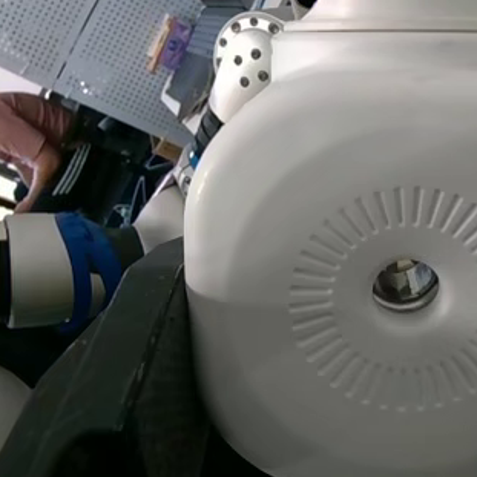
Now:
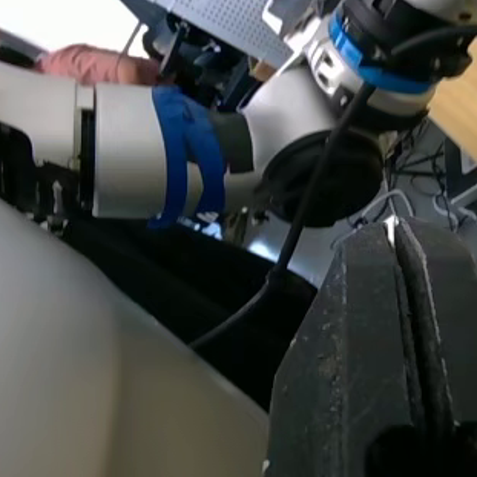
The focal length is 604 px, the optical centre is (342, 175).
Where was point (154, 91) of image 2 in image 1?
[57, 216]
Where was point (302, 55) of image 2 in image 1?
[183, 175]
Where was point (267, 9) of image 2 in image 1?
[165, 92]
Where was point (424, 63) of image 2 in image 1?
moved
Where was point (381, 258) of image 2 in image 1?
on the gripper
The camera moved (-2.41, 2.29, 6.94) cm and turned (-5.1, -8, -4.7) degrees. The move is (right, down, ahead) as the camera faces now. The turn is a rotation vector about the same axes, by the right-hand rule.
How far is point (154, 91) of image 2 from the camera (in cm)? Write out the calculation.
Same point in image 1: (57, 216)
Lens distortion: small
With the camera's turn undone = (57, 216) rotated by (5.1, 8, 4.7) degrees = (154, 143)
Shift in y = 143 − 91 = 52 px
Pixels from centre = 143 − 175 = -32 px
Depth = (focal length × move down − pixels from centre × move ahead) / shift = (604 × 2.29 − (-32) × 6.94) / 52 = (1383.16 − (-222.08)) / 52 = 1605.24 / 52 = 30.9 cm
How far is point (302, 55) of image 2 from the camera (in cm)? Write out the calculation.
Same point in image 1: (183, 175)
Lens distortion: small
With the camera's turn undone = (183, 175) rotated by (5.1, 8, 4.7) degrees = (273, 112)
Shift in y = 112 − 55 = 57 px
Pixels from centre = 112 − 175 = -63 px
Depth = (focal length × move down − pixels from centre × move ahead) / shift = (604 × 2.29 − (-63) × 6.94) / 57 = (1383.16 − (-437.22)) / 57 = 1820.38 / 57 = 31.9 cm
